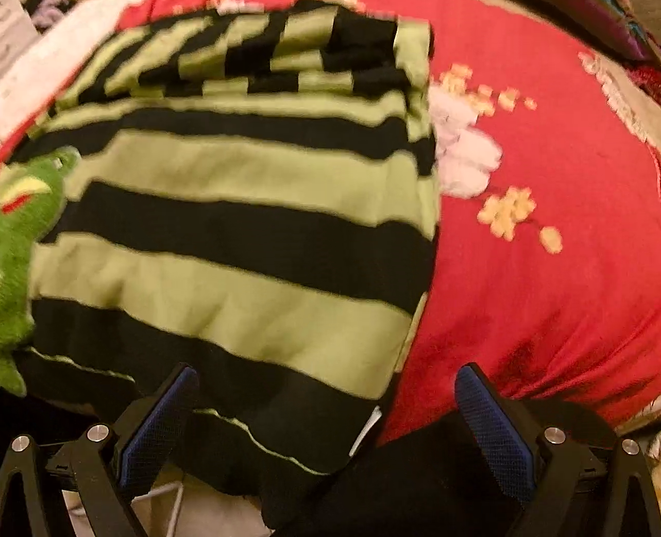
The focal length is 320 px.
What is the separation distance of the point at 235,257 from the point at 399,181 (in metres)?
0.097

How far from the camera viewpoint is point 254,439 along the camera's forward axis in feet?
0.438

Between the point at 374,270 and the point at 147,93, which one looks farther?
the point at 147,93

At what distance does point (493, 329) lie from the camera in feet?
0.494

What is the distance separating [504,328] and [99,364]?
23.3 cm

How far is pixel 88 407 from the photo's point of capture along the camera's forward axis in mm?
149

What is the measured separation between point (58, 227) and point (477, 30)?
0.524m

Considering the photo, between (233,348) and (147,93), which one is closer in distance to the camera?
(233,348)

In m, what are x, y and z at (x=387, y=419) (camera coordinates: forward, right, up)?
(0.145, 0.029, -0.076)

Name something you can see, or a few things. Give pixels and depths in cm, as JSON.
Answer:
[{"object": "sweater", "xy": [232, 231], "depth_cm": 16.7}, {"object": "bed", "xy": [556, 272], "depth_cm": 15.7}]

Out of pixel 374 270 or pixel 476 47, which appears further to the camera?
pixel 476 47

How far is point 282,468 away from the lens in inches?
5.00

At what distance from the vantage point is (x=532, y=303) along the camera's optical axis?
15.2cm

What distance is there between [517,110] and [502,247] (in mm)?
174

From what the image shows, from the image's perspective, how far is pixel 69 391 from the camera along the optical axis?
146 millimetres

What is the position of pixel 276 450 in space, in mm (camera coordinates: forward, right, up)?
(129, -25, -84)

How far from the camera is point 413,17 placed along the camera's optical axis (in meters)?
0.310

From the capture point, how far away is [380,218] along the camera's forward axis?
0.532 ft
